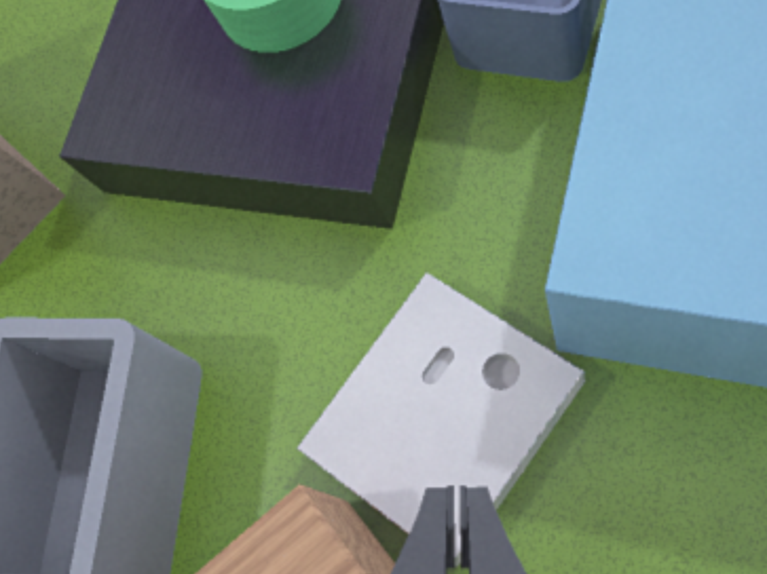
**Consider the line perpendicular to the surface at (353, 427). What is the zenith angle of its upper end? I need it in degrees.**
Approximately 0°

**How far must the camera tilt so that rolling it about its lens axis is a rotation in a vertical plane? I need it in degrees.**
Approximately 64°

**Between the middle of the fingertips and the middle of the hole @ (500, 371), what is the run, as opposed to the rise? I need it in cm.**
Approximately 5.9 centimeters

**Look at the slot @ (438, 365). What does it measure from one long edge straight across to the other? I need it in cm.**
Approximately 0.7 centimeters

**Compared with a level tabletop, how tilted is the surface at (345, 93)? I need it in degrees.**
Approximately 0°

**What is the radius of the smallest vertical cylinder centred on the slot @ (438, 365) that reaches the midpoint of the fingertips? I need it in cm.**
Approximately 6.8 centimeters

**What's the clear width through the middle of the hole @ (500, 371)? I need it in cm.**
Approximately 1.4 centimeters

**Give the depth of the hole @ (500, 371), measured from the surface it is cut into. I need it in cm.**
Approximately 0.8 centimeters

